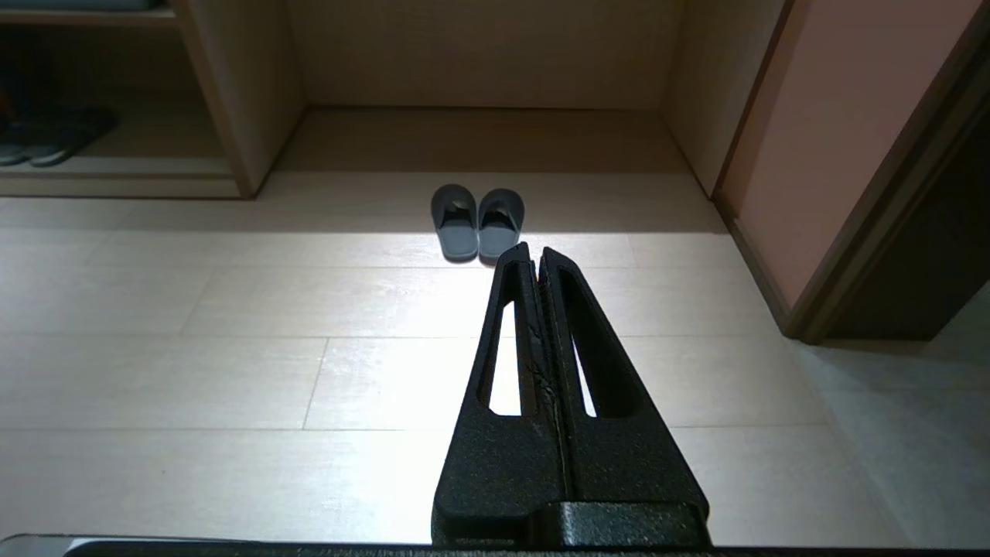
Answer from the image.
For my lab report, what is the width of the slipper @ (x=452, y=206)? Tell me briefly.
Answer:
I'd put it at 9.8 centimetres.
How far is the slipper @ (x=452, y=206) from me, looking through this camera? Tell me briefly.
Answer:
That's 119.5 centimetres.
